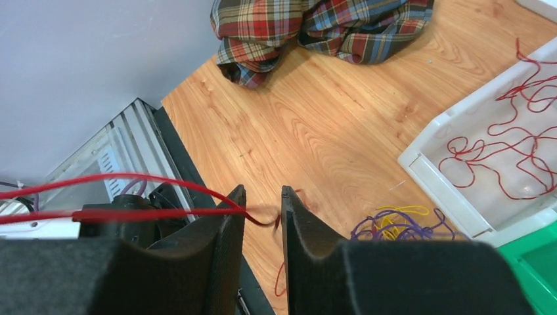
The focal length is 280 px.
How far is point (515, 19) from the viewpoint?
35.3 cm

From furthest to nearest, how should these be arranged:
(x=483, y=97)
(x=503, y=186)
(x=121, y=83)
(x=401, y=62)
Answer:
(x=121, y=83), (x=401, y=62), (x=503, y=186), (x=483, y=97)

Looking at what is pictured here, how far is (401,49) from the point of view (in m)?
0.39

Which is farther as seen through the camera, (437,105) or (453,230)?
(437,105)

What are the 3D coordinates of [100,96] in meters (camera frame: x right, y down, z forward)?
(-0.326, -0.111, 0.522)

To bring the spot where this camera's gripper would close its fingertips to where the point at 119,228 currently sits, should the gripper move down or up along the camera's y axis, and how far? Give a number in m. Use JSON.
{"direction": "down", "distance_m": 0.057}

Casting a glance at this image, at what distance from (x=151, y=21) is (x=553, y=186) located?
22.98 inches

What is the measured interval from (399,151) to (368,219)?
93mm

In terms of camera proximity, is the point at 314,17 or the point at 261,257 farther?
the point at 314,17

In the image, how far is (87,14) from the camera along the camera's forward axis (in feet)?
1.37

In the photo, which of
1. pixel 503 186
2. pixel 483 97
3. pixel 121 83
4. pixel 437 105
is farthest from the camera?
pixel 121 83

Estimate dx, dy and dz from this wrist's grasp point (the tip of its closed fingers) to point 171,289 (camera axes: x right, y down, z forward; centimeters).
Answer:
(-1.3, 0.4, -9.9)

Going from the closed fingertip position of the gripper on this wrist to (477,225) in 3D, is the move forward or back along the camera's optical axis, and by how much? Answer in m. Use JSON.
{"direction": "forward", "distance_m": 0.113}

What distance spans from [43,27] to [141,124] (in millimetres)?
200

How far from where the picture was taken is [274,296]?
0.35m

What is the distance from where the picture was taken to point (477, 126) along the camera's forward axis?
1.067ft

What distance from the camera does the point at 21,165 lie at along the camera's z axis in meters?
0.54

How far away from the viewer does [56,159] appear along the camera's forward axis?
0.57 meters

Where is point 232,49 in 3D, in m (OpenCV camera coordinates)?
(-0.061, -0.151, 0.399)

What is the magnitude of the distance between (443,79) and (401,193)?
0.16 meters

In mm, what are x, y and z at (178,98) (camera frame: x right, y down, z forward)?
(-179, -106, 522)

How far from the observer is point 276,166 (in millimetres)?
404

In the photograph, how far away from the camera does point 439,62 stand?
0.37 metres

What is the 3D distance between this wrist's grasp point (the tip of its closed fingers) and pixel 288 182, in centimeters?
24.3

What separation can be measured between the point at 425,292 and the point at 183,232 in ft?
0.23

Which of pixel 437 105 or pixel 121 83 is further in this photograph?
pixel 121 83

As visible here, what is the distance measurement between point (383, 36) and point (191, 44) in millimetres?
352
